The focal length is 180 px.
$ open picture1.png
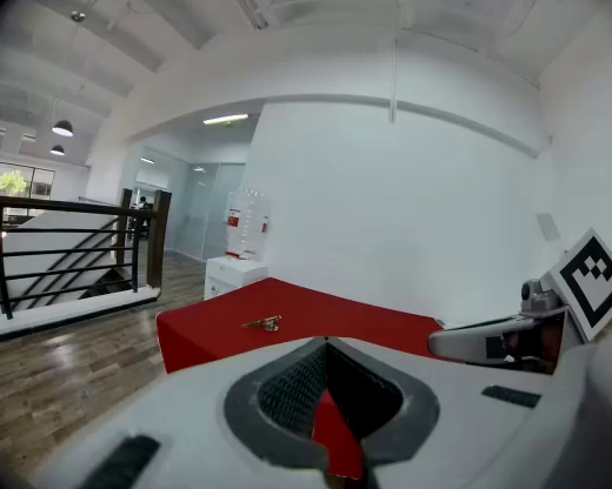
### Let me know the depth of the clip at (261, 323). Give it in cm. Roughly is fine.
61

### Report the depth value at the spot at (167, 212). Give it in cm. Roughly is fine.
191

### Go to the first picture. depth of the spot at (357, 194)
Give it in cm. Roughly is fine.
108

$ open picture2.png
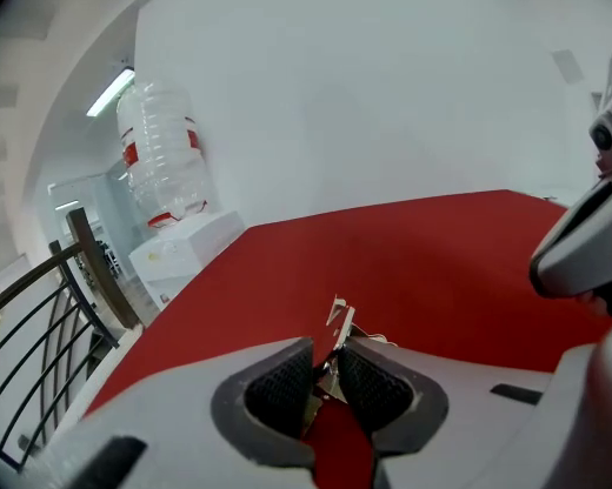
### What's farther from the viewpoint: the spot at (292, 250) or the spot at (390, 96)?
spot at (390, 96)

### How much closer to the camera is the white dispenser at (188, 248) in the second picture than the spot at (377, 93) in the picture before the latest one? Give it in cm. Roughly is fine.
60

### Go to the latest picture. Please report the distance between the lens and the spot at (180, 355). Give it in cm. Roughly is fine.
17

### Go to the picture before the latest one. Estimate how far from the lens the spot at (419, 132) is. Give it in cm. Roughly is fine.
96

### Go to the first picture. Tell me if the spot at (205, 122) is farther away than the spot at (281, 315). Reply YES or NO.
YES

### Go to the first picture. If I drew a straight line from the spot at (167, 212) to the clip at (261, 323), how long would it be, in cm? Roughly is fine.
213

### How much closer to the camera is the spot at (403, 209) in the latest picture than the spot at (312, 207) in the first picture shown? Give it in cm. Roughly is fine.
68

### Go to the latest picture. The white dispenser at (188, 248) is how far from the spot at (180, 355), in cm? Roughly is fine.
29

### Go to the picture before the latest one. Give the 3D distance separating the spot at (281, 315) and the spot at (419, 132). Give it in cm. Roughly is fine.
140

